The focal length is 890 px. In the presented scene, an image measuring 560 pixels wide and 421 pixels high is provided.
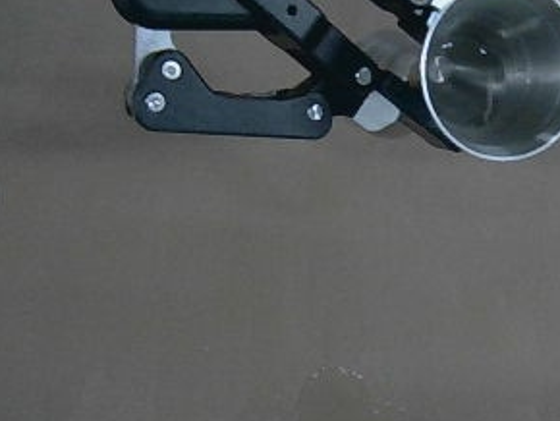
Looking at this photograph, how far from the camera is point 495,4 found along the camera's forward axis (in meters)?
0.261

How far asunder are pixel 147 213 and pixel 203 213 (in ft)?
0.091

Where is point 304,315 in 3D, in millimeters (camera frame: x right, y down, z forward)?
(12, 53, 446)

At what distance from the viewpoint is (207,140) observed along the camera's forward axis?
48.0 centimetres

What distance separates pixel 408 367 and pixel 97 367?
150 mm

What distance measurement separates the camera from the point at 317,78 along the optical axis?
29.3cm

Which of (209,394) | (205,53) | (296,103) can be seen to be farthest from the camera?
(205,53)

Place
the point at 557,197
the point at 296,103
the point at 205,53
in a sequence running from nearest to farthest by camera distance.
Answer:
1. the point at 296,103
2. the point at 557,197
3. the point at 205,53

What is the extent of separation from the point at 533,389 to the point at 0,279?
26.8 centimetres

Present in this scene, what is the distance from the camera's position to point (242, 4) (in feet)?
0.905

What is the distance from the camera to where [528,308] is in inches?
17.54

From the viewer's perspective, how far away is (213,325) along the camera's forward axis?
44.5 cm

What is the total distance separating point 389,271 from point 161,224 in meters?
0.118

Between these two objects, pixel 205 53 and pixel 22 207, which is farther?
pixel 205 53

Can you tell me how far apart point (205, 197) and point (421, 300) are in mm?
123

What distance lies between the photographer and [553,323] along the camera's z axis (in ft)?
1.451

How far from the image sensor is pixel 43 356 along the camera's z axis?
0.441m

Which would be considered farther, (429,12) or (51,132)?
(51,132)

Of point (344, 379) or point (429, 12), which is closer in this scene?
point (429, 12)

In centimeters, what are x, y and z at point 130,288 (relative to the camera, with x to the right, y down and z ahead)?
(-7.3, 3.9, 45.2)

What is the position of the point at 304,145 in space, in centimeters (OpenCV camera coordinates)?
(1.3, -3.4, 47.8)

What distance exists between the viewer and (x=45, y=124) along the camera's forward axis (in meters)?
0.484

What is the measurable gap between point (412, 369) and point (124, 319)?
14.3 centimetres
